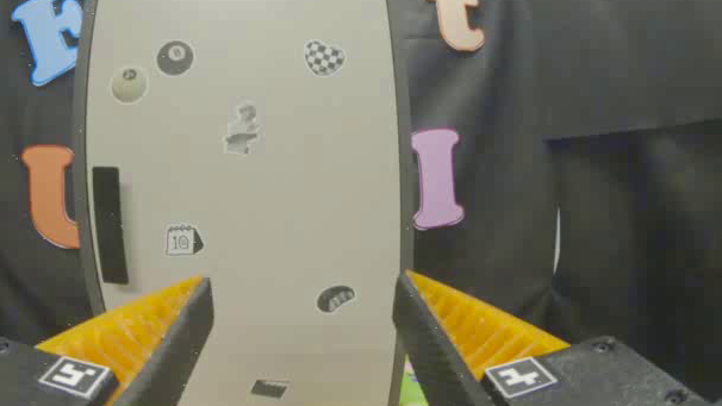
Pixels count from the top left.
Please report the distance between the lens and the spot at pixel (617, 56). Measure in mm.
687 mm
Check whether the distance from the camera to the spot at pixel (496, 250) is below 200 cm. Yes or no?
yes
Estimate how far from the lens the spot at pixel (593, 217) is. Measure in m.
0.903 m
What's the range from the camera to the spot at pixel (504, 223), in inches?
38.1 in
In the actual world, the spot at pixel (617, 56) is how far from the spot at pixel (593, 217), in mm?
472 mm
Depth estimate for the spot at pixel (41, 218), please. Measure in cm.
68.8 cm
